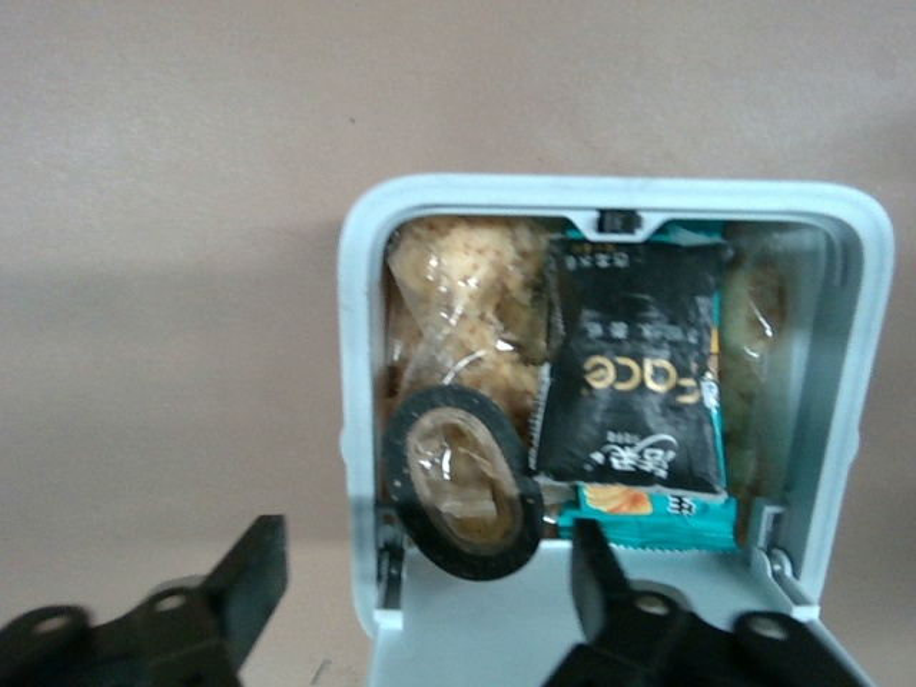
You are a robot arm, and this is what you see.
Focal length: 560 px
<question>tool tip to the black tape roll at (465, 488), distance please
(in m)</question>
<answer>0.023</answer>
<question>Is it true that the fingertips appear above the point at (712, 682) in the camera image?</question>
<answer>yes</answer>
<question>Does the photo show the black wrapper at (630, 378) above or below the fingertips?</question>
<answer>above</answer>
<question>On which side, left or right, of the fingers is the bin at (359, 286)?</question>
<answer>left</answer>
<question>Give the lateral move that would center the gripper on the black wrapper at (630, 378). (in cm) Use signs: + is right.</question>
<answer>+5.9</answer>
